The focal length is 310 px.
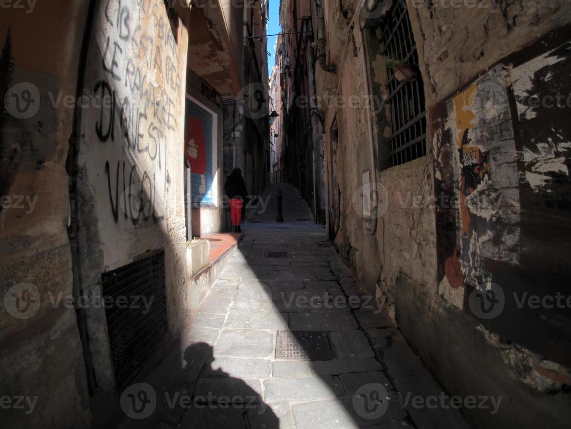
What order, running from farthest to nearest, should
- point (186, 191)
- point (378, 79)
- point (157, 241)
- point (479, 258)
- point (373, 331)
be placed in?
point (186, 191) > point (378, 79) > point (373, 331) > point (157, 241) > point (479, 258)

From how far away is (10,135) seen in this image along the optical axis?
1274 millimetres

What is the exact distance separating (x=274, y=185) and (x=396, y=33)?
22592 mm

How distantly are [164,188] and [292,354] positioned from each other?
183 centimetres

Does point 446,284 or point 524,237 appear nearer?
point 524,237

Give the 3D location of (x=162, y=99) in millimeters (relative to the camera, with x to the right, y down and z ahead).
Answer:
(-1075, -1008, 2746)

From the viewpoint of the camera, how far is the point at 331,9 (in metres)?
5.62

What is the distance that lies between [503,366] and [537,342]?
0.27 m

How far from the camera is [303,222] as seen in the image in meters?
12.8

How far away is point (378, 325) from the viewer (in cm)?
319

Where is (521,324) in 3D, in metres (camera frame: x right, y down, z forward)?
(1.12, 0.52, 1.49)

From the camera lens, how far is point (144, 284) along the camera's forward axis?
2268 mm

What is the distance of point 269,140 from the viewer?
1169 inches

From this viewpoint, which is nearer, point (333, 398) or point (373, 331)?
point (333, 398)

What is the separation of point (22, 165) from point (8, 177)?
8cm

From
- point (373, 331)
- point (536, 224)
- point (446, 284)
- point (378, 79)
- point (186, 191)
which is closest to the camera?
point (536, 224)

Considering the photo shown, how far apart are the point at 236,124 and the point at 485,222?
13.2m

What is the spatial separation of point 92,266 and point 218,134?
6.30 metres

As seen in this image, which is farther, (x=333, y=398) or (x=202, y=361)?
(x=202, y=361)

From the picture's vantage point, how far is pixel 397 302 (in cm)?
303

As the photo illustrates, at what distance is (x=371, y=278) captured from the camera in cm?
384

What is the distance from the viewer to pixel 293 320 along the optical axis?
335 centimetres

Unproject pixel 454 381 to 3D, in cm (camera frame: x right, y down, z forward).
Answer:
(108, 107, 201)
